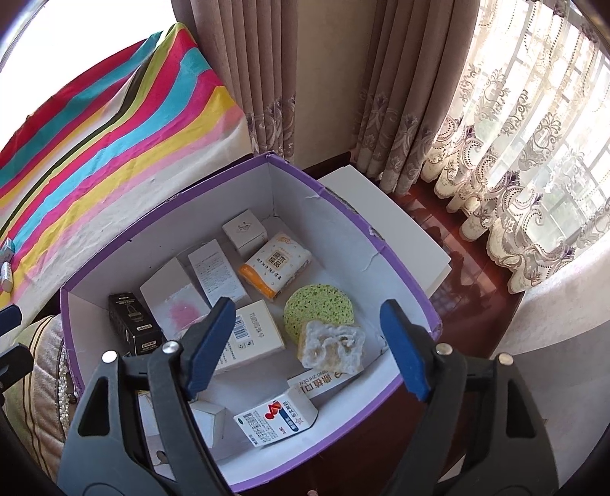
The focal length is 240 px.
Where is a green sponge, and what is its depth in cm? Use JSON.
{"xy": [325, 303], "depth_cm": 25.5}
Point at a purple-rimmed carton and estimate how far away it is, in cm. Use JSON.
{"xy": [352, 259], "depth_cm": 23.2}
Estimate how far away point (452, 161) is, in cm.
75.9
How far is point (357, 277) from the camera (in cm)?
24.1
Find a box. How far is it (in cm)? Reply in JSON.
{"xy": [246, 233], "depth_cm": 26.7}
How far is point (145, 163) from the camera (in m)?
0.240
